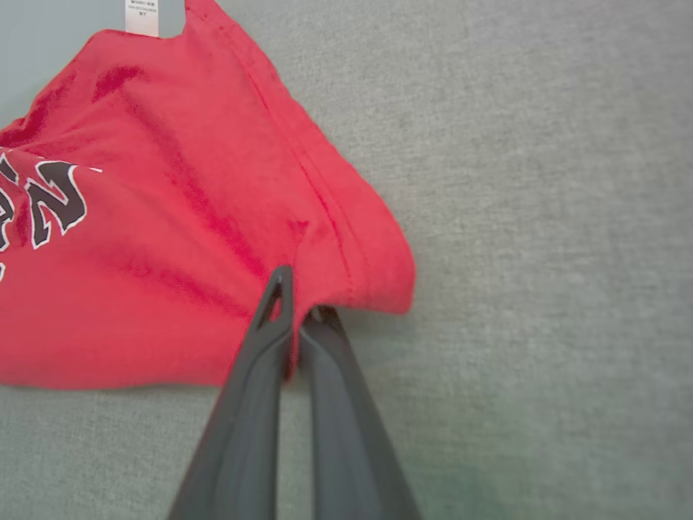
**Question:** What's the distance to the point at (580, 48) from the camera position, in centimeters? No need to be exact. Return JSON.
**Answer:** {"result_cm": 15}

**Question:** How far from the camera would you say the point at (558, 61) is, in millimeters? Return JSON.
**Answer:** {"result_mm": 146}

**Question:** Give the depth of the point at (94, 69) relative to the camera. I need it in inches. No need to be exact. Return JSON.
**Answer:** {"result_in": 10}

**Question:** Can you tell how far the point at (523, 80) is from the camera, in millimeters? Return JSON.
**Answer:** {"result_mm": 145}

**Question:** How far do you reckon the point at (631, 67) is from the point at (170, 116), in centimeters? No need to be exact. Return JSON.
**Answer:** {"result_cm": 21}

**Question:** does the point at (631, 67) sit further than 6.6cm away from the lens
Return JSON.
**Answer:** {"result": true}

